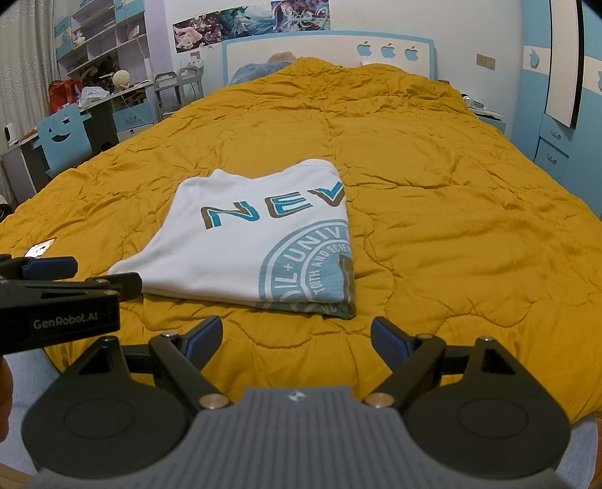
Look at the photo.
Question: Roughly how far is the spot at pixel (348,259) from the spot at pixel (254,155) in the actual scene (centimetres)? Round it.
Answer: Roughly 45 centimetres.

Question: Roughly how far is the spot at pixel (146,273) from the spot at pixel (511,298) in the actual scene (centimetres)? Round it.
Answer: Roughly 36 centimetres.

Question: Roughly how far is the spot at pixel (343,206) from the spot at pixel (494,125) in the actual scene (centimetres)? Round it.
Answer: Roughly 177 centimetres.

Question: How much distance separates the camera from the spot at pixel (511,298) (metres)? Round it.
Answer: Around 0.21 metres.

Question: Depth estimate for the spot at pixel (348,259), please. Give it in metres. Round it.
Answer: It's 0.28 metres away.

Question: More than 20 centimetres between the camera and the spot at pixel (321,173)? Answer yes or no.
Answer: Yes

